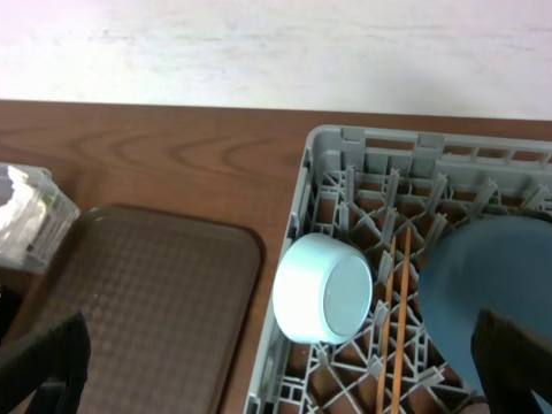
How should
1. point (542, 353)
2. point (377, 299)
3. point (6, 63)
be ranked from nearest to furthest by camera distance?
1. point (542, 353)
2. point (377, 299)
3. point (6, 63)

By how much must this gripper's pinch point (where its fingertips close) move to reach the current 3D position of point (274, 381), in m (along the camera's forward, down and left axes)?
(0.296, 0.148, 0.003)

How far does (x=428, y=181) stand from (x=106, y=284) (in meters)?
0.467

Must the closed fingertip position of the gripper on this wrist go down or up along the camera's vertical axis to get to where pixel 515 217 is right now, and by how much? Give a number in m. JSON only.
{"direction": "up", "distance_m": 0.023}

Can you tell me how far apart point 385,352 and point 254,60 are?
441 millimetres

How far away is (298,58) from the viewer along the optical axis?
0.545 metres

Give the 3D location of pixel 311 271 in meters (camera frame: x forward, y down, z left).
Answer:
(0.359, 0.062, -0.034)

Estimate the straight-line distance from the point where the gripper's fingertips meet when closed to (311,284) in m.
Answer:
0.265

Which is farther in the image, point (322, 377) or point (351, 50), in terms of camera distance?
point (351, 50)

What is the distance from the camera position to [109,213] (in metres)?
0.578

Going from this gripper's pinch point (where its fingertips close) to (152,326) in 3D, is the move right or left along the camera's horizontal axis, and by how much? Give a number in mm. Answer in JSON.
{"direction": "left", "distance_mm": 161}

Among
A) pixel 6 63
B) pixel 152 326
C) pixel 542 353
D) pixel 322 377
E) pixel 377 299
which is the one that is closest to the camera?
pixel 542 353

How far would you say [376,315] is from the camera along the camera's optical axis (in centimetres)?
42.9

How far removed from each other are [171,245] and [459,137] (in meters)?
0.406

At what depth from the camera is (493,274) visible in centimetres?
35.3

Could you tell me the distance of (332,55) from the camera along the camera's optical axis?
0.530 metres

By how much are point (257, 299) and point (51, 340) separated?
0.414m

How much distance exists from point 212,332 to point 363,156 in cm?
30.5

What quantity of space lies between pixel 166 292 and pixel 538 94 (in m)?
0.588

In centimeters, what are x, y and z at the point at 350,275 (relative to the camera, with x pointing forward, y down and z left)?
(37.9, 6.9, -7.6)

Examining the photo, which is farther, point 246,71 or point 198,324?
point 246,71

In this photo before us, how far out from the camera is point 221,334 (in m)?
0.467

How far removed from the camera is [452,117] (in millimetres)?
580

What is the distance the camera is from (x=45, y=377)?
0.078 meters

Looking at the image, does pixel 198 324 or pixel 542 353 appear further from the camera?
pixel 198 324

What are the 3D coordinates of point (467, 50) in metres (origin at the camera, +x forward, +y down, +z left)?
(0.482, -0.207, -0.252)

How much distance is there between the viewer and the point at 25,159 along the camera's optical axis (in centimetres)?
67.9
